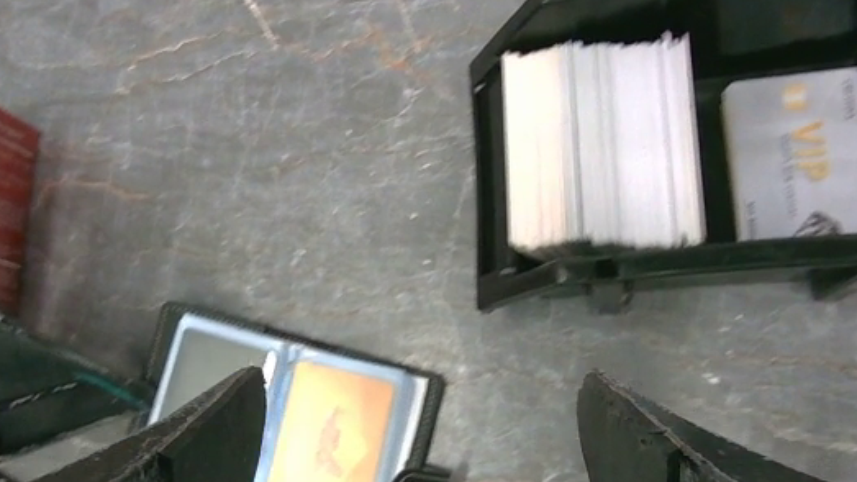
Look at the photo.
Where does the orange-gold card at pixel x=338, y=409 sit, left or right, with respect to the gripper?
left

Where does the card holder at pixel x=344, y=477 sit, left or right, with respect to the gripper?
left

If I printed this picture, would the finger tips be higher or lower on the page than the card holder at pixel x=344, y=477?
Higher

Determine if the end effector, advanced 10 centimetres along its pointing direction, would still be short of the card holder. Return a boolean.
False

